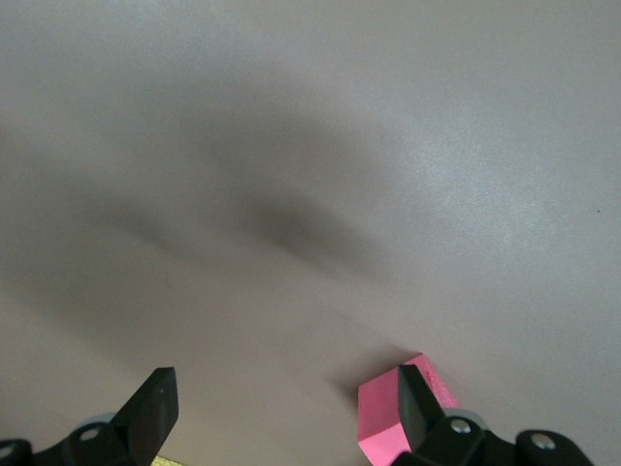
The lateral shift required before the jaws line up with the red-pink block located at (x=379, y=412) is 2.3 in to the right.
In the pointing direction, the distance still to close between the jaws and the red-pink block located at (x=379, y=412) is 3.3 in.
